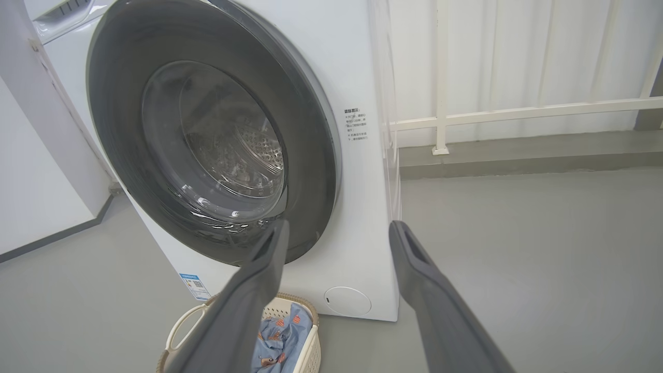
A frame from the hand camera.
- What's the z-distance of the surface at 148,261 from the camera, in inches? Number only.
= 38.1
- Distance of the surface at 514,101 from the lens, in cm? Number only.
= 103.0
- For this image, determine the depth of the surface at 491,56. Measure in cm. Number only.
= 97.7
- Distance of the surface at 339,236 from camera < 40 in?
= Yes.
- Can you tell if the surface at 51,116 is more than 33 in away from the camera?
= Yes.
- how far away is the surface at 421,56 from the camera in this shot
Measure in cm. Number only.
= 102.3
